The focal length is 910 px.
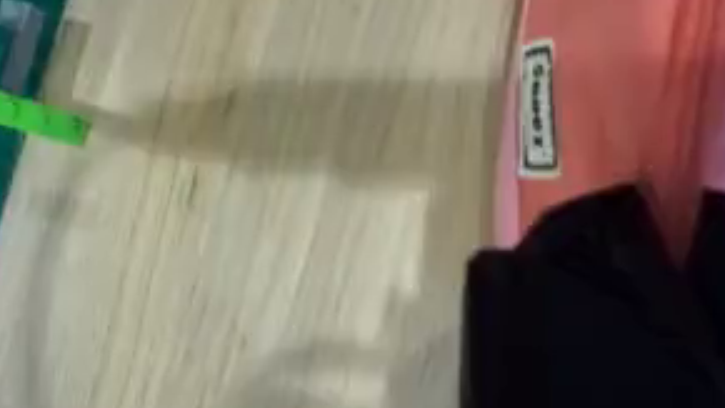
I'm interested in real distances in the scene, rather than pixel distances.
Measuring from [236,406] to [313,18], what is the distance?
0.123 m

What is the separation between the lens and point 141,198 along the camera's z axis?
293mm

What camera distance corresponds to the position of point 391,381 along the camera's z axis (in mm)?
287

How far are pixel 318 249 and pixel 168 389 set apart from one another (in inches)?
2.48

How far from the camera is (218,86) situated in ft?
0.956

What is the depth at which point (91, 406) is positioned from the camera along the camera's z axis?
0.968 ft

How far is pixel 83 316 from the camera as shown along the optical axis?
29.5 cm

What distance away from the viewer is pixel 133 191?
11.56 inches

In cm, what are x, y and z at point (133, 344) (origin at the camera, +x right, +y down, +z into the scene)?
(-7.0, 4.3, 29.4)

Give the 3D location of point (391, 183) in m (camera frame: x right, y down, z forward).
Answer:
(0.009, -0.006, 0.287)

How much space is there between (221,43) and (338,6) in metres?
0.039

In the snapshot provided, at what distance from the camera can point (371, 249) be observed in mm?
287

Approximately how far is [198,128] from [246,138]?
1.5 centimetres

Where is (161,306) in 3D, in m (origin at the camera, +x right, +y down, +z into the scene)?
(-0.062, 0.031, 0.293)

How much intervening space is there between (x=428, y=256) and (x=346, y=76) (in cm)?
6.2

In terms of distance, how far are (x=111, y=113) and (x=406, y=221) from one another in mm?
99

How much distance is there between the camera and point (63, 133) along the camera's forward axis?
23.9cm

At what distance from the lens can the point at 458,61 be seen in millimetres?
284
